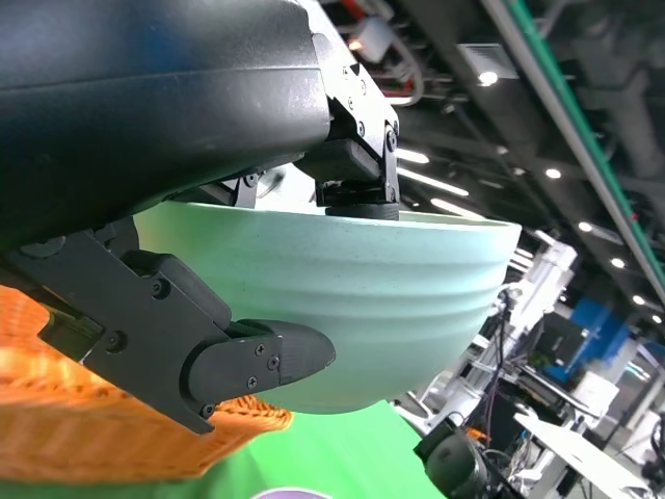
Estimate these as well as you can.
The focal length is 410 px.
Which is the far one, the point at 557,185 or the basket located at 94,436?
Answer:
the point at 557,185
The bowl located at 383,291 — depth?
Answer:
0.16 m
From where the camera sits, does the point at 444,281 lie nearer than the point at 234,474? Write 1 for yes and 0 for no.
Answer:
1
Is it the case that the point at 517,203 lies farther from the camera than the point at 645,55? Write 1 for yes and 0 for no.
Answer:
1
